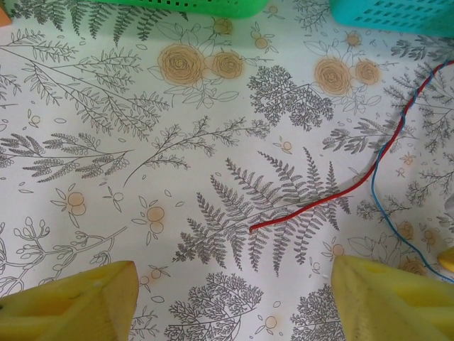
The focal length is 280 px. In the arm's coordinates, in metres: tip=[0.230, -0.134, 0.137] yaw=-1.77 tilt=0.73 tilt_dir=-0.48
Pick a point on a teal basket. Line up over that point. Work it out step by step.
Teal basket: at (423, 17)
Going straight down, the gripper lands at: (194, 255)
Error right in the image ≈ 0.210 m
Error up in the image ≈ 0.215 m
Image right, in the arm's axes = (cos(yaw), sin(yaw)) = (cos(-1.77), sin(-1.77)) = (-0.198, -0.980)
Image up, in the arm's axes = (-sin(yaw), cos(yaw)) = (0.980, -0.198)
Move = error right × image right + error up × image up = 0.210 × (-0.198, -0.980) + 0.215 × (0.980, -0.198) = (0.169, -0.248) m
Target = tip + move = (0.230, -0.134) + (0.169, -0.248) = (0.399, -0.382) m
Distance to move = √(0.169² + (-0.248)²) = 0.300 m
Already lined up (within 0.02 m)? 0.300 ≥ 0.02, so no
